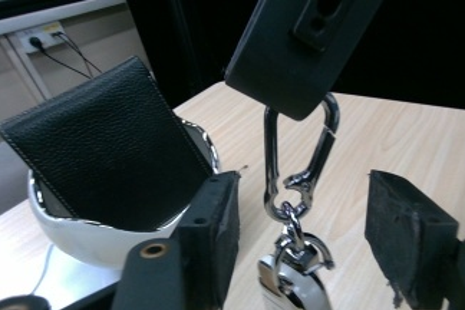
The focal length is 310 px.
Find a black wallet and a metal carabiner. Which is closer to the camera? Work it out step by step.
Black wallet: at (105, 147), depth ≈ 21.3 cm
Metal carabiner: at (299, 182), depth ≈ 9.9 cm
Compare the depths: 9.9 < 21.3
Answer: metal carabiner
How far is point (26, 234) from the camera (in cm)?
31.6
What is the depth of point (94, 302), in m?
0.063
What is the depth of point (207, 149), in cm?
25.0
